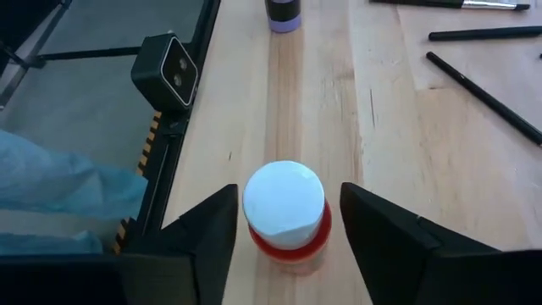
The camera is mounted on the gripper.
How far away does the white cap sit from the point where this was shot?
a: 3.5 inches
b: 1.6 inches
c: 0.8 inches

a

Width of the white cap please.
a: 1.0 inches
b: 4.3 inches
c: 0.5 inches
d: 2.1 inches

a

